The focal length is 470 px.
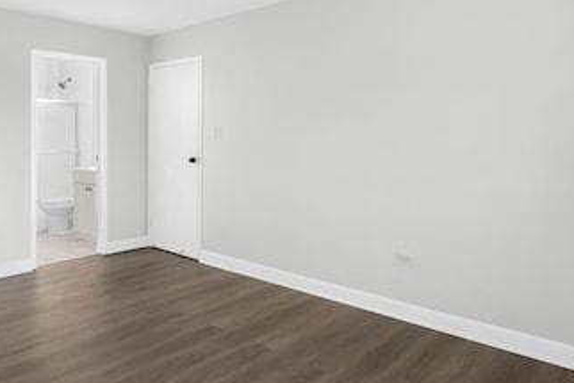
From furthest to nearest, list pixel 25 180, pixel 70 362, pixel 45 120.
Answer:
pixel 45 120 > pixel 25 180 > pixel 70 362

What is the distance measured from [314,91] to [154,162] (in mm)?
2312

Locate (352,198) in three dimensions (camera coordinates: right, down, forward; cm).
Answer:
(48, 3, 396)

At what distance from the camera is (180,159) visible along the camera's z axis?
16.8 feet

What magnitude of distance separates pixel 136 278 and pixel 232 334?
4.67 feet

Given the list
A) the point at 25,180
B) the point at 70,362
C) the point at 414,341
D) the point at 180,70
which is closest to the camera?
the point at 70,362

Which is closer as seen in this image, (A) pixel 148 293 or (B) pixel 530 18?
(B) pixel 530 18

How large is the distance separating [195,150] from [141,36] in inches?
62.2

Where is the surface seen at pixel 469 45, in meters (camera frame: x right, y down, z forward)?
(1.19, -1.01, 3.33)

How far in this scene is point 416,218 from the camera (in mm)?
3681

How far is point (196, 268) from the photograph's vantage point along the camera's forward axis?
4.80 m

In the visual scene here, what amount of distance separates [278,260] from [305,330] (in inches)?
40.7

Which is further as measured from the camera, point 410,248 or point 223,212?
point 223,212

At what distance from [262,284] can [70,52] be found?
3.03m

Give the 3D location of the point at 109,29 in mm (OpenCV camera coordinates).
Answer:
(-1983, -1811, 4743)

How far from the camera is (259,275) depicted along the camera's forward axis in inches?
181

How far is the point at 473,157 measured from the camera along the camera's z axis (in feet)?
11.2

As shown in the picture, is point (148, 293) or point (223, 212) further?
point (223, 212)

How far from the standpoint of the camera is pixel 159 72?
17.0ft

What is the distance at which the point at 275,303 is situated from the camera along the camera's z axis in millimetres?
3969

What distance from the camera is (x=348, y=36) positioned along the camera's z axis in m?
3.81

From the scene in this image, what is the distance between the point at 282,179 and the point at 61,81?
3.99m

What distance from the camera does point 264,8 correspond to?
4270 mm
